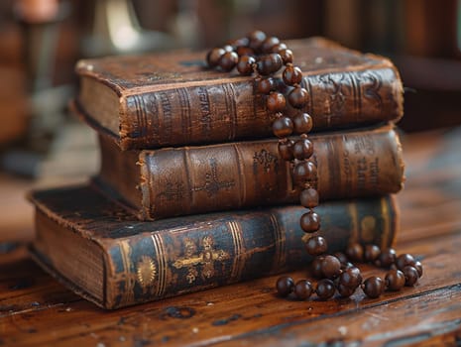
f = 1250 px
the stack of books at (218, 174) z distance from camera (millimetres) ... 679
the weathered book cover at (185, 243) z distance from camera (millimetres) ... 666
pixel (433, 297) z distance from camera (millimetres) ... 662
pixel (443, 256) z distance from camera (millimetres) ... 728
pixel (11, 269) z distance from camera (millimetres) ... 726
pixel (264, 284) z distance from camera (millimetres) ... 690
